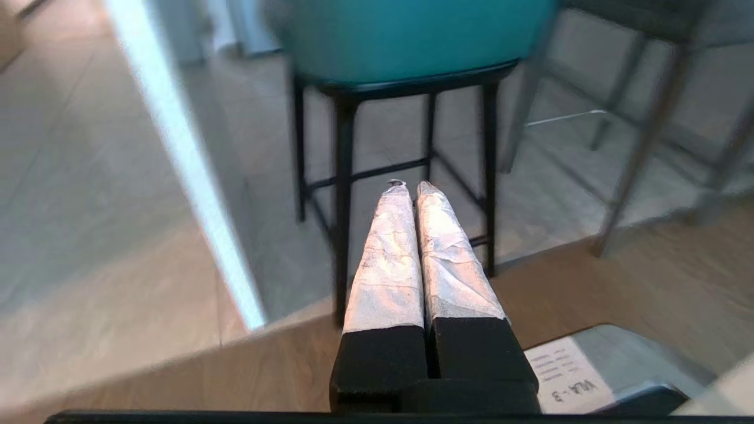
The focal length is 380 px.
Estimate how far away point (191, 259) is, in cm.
101.4
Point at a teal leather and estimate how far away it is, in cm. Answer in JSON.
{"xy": [354, 40], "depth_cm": 46.6}
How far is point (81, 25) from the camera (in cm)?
248.6
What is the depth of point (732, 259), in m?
1.016
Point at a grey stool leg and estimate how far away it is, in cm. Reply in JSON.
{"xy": [681, 56], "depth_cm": 70.0}
